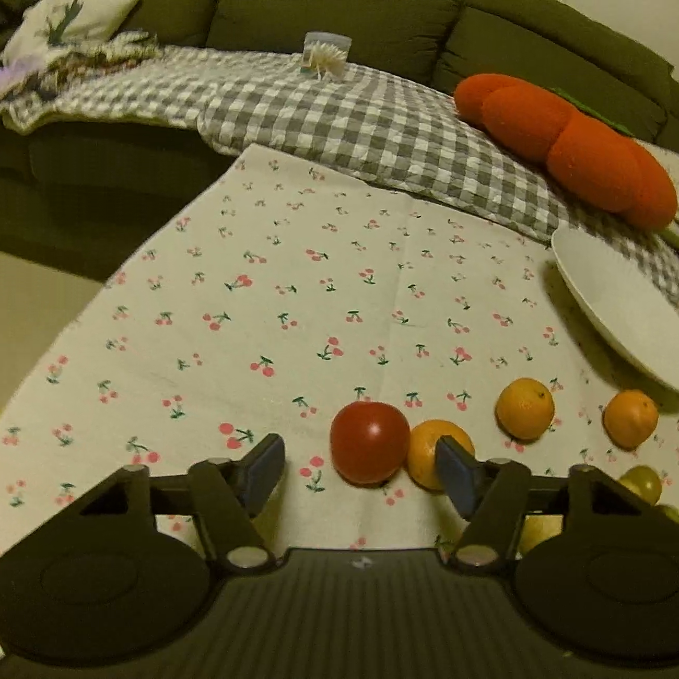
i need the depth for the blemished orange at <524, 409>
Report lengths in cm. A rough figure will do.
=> 20 centimeters
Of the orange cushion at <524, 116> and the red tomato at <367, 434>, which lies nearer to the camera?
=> the red tomato
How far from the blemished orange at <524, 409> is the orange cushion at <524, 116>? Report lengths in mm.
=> 356 millimeters
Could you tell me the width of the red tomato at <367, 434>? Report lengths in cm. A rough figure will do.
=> 3 centimeters
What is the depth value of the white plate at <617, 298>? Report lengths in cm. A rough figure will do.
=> 35 centimeters
